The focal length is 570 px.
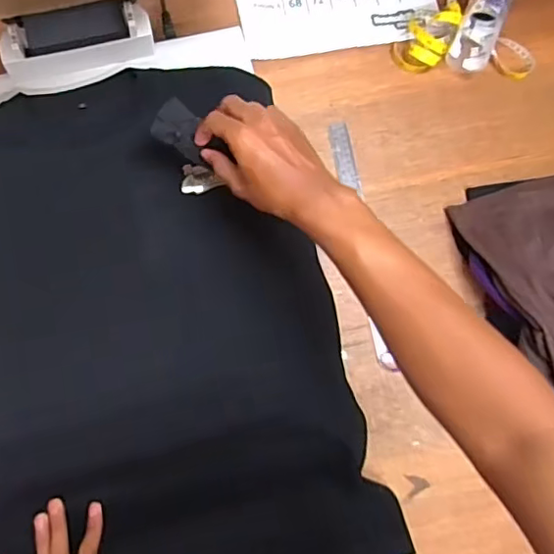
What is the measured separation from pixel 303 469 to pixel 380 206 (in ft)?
1.175

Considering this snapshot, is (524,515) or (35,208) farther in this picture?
(35,208)

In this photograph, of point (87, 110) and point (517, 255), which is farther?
point (517, 255)

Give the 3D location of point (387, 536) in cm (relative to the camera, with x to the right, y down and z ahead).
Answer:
(12.2, 29.9, 71.4)

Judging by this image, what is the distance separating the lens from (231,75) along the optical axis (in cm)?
70.5

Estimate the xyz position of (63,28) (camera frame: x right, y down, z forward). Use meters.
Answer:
(-0.280, -0.325, 0.685)

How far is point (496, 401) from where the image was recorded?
1.373 feet

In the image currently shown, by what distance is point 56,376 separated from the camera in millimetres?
692

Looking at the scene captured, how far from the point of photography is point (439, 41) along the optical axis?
80.1 cm

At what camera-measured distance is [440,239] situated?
79.8 cm

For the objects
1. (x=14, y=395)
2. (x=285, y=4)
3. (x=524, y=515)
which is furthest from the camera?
(x=285, y=4)

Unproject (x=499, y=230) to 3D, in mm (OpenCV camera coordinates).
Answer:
(278, -62, 767)

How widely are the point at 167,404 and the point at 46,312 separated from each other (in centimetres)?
19.6

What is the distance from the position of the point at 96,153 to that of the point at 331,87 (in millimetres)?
352

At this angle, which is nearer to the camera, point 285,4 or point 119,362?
point 119,362

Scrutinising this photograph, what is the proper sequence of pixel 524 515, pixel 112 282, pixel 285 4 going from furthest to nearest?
1. pixel 285 4
2. pixel 112 282
3. pixel 524 515

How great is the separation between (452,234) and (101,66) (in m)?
0.509

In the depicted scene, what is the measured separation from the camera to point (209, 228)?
0.738 m

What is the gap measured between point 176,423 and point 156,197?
11.59 inches

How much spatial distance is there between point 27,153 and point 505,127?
0.656m

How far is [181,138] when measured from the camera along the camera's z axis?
0.575m

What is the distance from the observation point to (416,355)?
1.480 feet

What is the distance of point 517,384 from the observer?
41.4 centimetres
